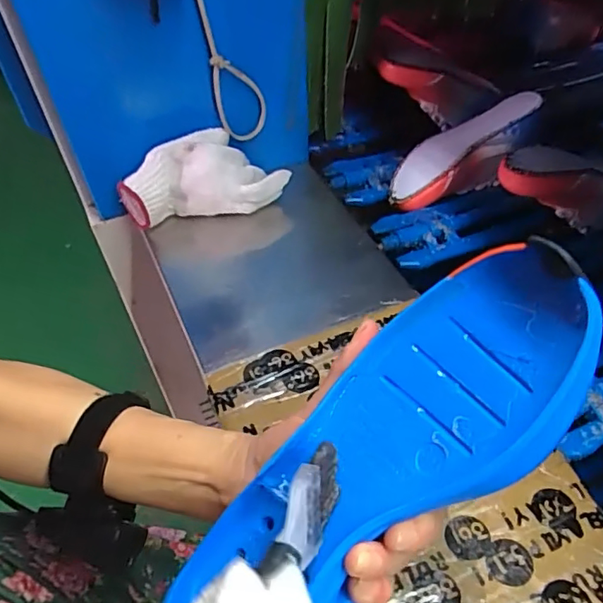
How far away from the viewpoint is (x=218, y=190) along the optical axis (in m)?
0.626

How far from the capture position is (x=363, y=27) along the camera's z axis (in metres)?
0.839

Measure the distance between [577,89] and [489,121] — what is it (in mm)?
335

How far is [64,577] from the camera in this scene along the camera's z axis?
0.403 metres

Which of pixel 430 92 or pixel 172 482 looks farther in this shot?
pixel 430 92

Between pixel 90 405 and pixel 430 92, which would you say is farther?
pixel 430 92

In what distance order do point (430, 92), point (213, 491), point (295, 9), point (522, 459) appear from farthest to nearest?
point (430, 92)
point (295, 9)
point (213, 491)
point (522, 459)

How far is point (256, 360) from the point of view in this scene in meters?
0.504

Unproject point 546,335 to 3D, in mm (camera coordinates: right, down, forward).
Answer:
(103, 16, 221)

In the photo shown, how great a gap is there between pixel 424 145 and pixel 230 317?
0.383 m

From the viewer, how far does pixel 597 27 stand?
101.1 cm

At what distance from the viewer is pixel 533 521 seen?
38.7 cm

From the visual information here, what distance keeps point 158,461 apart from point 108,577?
187 mm

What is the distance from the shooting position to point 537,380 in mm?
218

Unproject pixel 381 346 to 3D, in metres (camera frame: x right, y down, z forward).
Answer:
(0.042, 0.026, 0.275)

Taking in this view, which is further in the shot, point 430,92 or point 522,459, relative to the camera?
point 430,92

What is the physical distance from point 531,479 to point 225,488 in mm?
252

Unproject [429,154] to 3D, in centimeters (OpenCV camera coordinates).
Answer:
(16.9, -18.3, 72.2)

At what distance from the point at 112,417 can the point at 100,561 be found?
9.9cm

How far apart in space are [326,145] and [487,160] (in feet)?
0.805

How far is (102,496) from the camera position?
1.098 feet

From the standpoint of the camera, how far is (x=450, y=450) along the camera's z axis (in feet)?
0.760

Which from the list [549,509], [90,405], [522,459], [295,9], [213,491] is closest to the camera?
[522,459]
